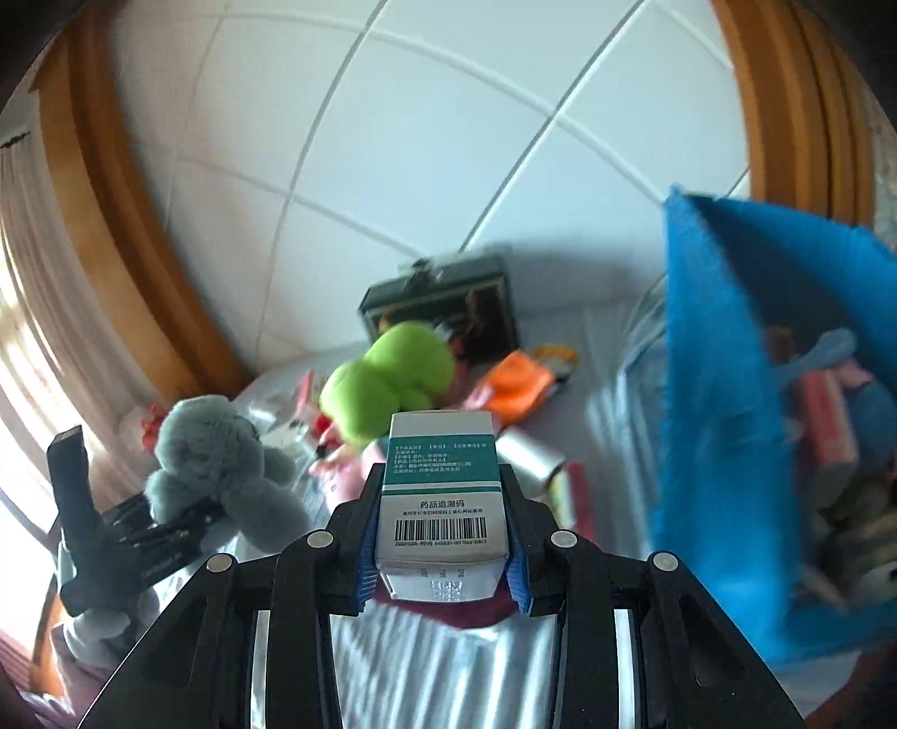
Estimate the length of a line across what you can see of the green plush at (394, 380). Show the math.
Physical size ≈ 19.3 cm
Endpoints: (336, 425), (445, 342)
Size in pixels = sqrt((445 - 336)^2 + (425 - 342)^2) = 137 px
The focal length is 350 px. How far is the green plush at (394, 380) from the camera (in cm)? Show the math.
Distance from the camera = focal length * physical size / size in pixels = 350 * 19.3 / 137 = 49.3 cm
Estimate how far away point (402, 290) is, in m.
0.601
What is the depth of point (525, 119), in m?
0.498
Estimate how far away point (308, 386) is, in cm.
62.5
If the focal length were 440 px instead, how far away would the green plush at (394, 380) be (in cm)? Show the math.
Distance from the camera = focal length * physical size / size in pixels = 440 * 19.3 / 137 = 62.0 cm
